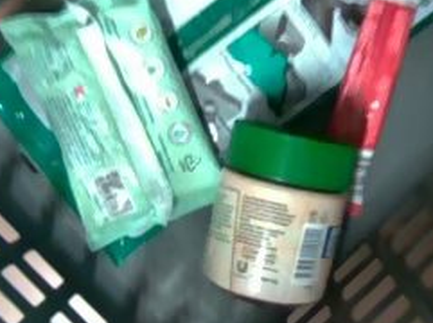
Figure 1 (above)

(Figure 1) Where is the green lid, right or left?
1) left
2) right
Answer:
2
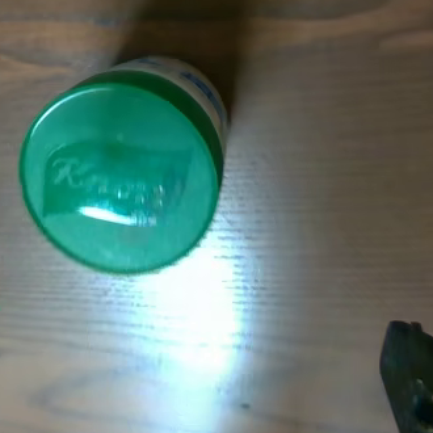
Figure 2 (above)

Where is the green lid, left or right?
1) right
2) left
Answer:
2
